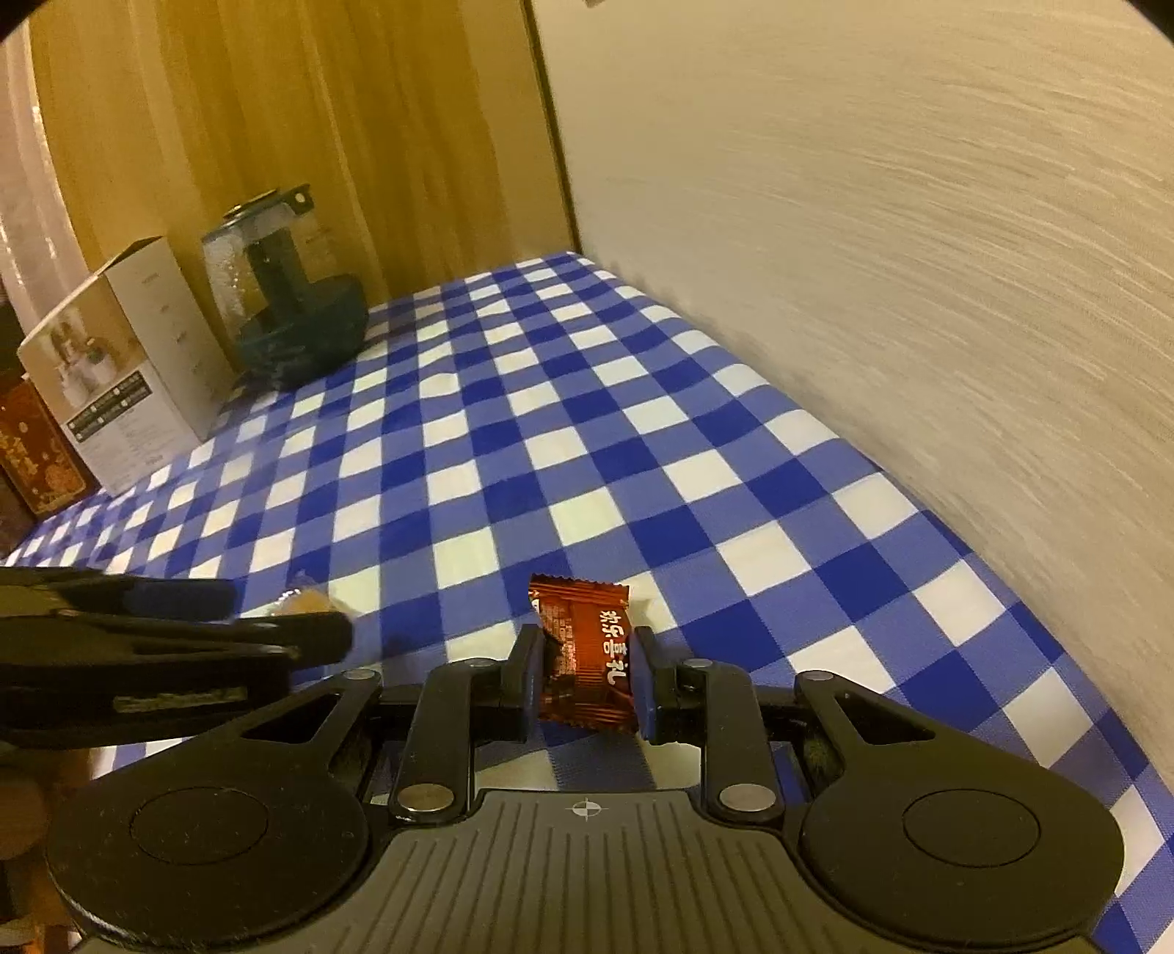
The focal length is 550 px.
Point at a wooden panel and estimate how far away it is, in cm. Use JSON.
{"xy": [309, 125], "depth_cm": 36.8}
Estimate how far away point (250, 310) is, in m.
0.36
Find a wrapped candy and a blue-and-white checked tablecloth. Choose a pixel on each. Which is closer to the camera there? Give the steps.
Wrapped candy: pixel (585, 654), depth ≈ 13.5 cm
Blue-and-white checked tablecloth: pixel (514, 412), depth ≈ 30.7 cm
Compare the depths: 13.5 < 30.7
Closer: wrapped candy
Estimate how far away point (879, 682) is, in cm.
15.0
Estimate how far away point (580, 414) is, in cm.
29.1
